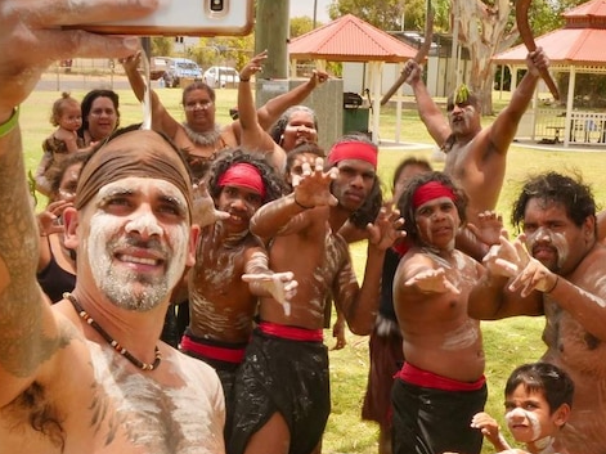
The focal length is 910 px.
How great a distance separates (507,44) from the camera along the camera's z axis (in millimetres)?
40245

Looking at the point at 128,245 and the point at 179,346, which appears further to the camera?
the point at 179,346

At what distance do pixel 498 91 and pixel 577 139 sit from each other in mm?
28949

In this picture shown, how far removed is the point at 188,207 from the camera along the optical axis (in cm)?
213

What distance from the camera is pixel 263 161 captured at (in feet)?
15.1

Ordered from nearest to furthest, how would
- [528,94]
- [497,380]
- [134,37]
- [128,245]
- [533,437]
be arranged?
1. [134,37]
2. [128,245]
3. [533,437]
4. [528,94]
5. [497,380]

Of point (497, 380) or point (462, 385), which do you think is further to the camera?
point (497, 380)

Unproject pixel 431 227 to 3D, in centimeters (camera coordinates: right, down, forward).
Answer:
(62, 0, 432)

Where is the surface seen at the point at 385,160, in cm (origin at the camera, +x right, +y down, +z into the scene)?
(182, -148, 1992)

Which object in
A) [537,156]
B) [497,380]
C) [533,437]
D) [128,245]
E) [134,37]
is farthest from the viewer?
[537,156]

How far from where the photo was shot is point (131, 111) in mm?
27682

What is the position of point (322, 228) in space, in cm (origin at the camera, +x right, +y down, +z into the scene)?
(10, 1, 444)

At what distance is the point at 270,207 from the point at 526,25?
2.63 meters

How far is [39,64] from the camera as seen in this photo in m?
1.28

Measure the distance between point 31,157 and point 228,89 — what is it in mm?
33290

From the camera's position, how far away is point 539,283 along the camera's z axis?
3.26 meters

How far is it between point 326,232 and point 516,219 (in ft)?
3.12

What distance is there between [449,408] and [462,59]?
47100 mm

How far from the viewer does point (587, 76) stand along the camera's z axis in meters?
39.3

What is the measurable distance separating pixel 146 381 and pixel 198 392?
172 mm

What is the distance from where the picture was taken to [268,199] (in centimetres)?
441

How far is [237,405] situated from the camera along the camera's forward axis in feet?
13.4
